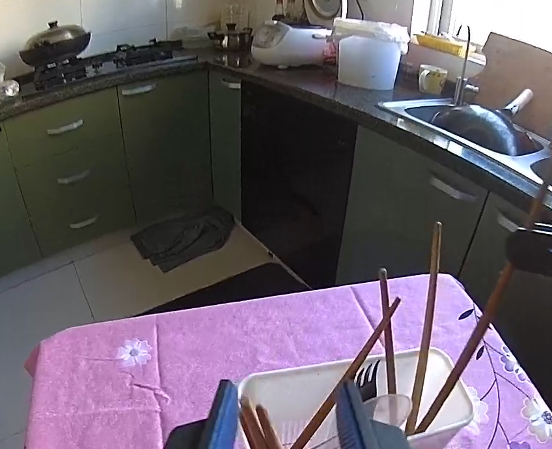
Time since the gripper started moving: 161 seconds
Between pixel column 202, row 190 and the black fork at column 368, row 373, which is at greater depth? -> pixel column 202, row 190
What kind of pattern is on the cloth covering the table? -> It has a floral pattern with pale flowers and dark stems and leaves.
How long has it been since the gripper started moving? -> 161 seconds
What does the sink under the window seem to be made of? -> Shiny metal, likely stainless steel
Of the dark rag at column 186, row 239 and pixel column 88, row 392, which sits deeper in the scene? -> the dark rag at column 186, row 239
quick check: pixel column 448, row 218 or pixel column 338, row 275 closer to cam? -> pixel column 448, row 218
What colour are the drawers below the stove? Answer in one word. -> Green
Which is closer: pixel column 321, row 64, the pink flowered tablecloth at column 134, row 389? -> the pink flowered tablecloth at column 134, row 389
